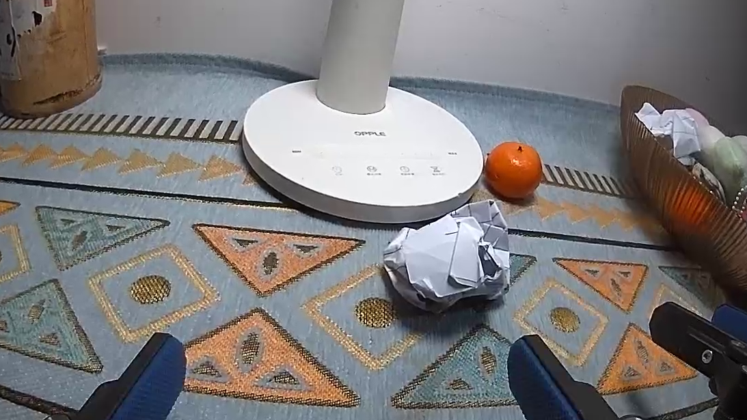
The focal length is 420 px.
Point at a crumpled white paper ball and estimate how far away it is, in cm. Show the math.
Location: (448, 262)
Endpoints: (436, 220), (459, 301)
Size in the image = sqrt((459 - 436)**2 + (301 - 220)**2) = 84 px
Physical size ~ 3.4 cm
Depth = focal length * physical size / size in the image = 420 * 3.4 / 84 = 17.0 cm
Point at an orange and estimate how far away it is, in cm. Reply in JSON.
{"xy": [513, 170], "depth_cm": 24.8}
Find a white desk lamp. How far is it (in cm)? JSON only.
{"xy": [365, 147], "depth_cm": 24.9}
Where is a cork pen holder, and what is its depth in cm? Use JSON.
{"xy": [44, 38], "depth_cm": 22.6}
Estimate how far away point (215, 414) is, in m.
0.134
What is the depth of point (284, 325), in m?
0.168
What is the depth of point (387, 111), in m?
0.291
